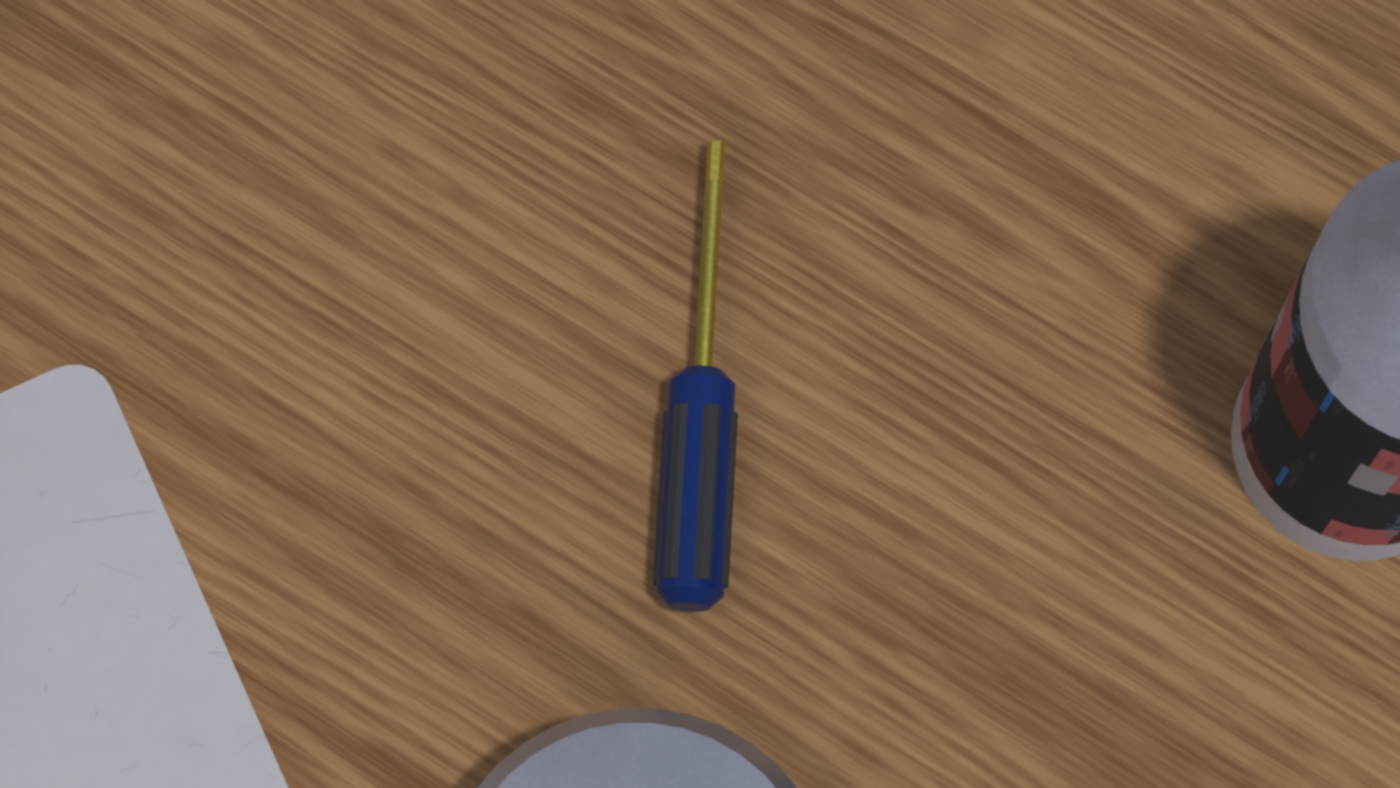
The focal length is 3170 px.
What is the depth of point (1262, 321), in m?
0.736
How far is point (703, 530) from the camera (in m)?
0.708
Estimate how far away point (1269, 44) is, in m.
0.756
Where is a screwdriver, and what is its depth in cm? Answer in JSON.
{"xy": [698, 446], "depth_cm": 71.4}
